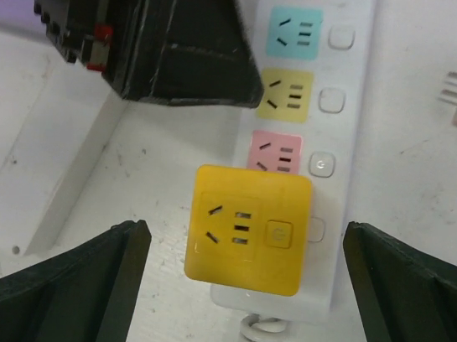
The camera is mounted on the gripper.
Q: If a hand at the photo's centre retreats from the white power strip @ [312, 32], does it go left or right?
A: left
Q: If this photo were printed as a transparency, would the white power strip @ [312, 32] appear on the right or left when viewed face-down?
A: left
